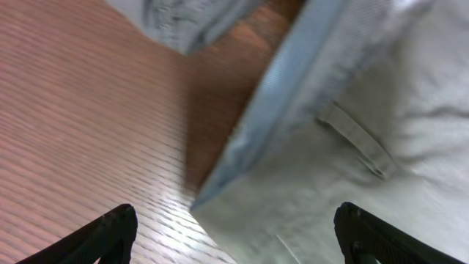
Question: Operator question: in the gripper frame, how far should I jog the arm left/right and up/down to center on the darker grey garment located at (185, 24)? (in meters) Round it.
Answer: The alignment correction needed for the darker grey garment located at (185, 24) in the tool frame is 0.02 meters left and 0.07 meters up.

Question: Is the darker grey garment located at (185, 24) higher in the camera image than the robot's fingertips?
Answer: Yes.

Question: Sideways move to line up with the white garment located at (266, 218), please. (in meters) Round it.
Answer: Roughly 0.02 meters right for the white garment located at (266, 218).

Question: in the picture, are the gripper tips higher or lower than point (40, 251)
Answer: In the picture, the gripper tips appear higher than point (40, 251).

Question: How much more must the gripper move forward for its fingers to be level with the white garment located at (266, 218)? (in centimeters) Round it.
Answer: 3 centimeters in the pointing direction.

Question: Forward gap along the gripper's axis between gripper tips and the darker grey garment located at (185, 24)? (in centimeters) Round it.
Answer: It's 5 centimeters.

